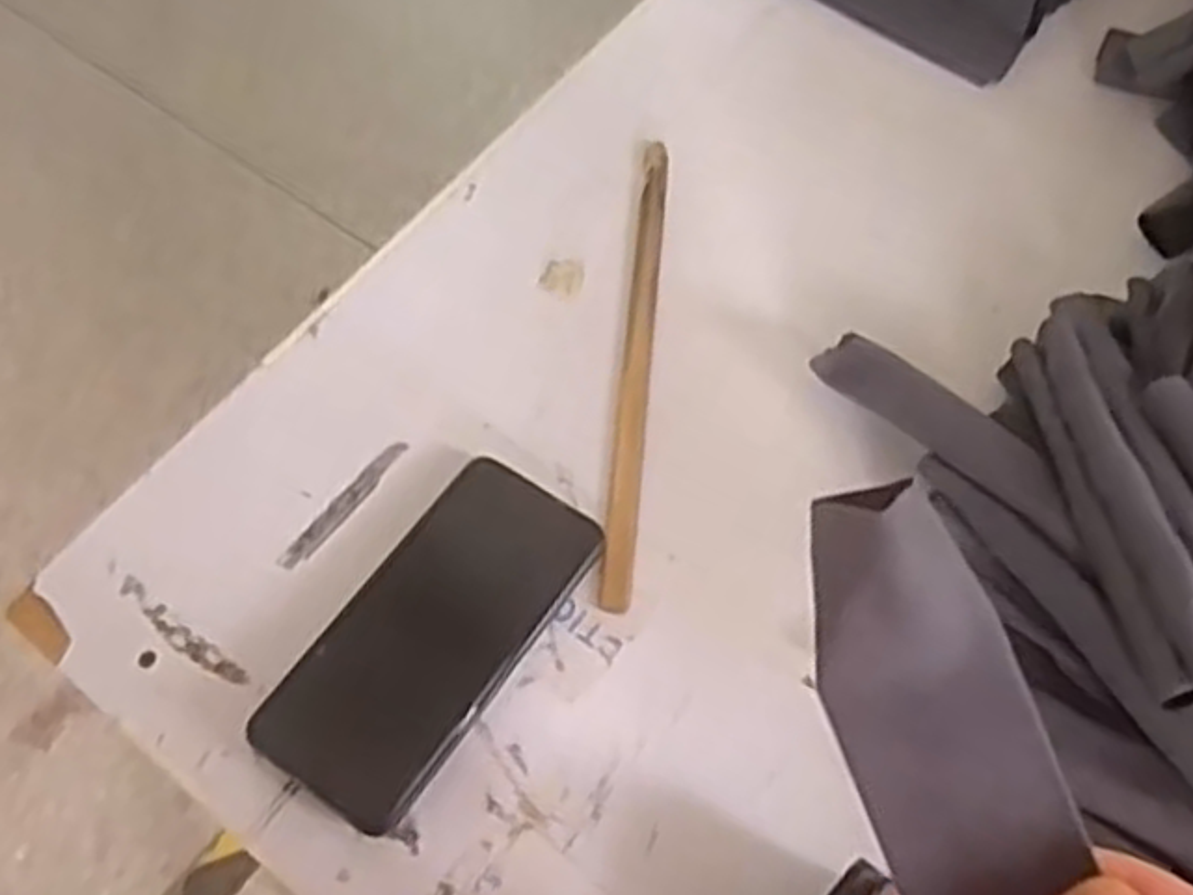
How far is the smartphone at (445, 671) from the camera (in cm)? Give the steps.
Opposite edges: (543, 488), (313, 796)
Real size parallel to the image plane ≈ 17.1 cm
Apparent size = √((543 − 313)² + (796 − 488)²) = 384 px
Focal length ≈ 1220 px
Distance from the camera = focal length × real size ÷ apparent size = 1220 × 17.1 ÷ 384 = 54.3 cm
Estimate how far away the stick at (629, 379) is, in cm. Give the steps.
Opposite edges: (655, 141), (612, 616)
Real size parallel to the image plane ≈ 24.2 cm
Apparent size = √((655 − 612)² + (616 − 141)²) = 477 px
Distance from the camera = focal length × real size ÷ apparent size = 1220 × 24.2 ÷ 477 = 61.9 cm
